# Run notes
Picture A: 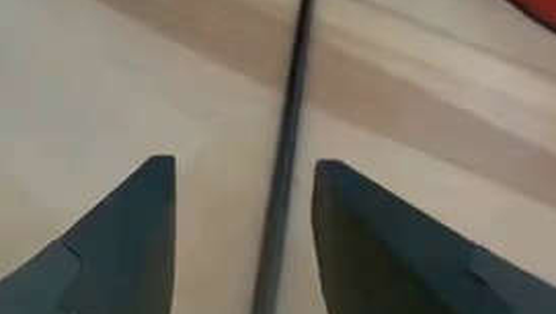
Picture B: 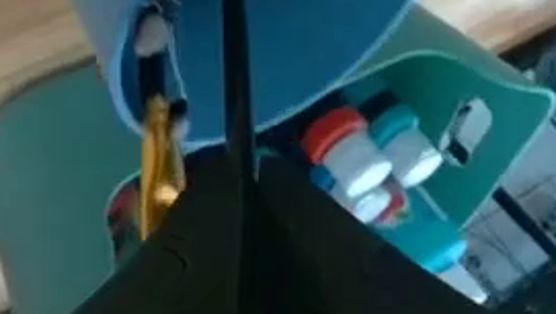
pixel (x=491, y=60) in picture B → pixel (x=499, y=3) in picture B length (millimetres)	211
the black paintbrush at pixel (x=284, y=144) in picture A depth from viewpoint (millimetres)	175
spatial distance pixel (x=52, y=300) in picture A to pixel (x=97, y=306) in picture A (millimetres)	4
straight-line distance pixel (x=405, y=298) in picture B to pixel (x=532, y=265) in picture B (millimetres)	3411
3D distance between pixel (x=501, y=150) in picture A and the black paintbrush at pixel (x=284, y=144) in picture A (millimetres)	55
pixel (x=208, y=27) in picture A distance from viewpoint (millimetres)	204
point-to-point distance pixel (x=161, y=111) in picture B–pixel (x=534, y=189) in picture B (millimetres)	3848
